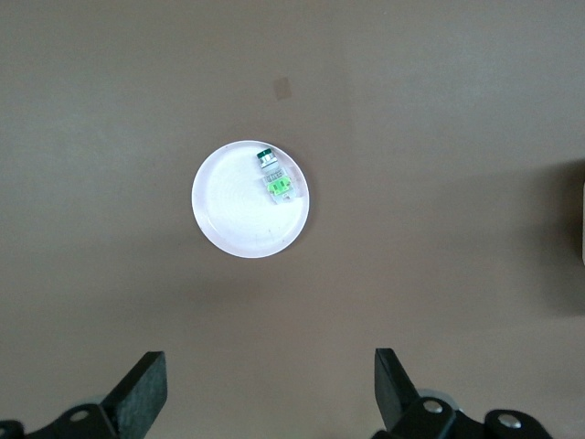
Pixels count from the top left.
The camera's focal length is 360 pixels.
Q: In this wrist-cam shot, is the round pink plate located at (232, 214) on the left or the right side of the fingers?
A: Left
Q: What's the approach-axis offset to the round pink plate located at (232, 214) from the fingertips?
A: Roughly 41.3cm
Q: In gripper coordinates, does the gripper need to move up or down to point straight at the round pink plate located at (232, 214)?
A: Up
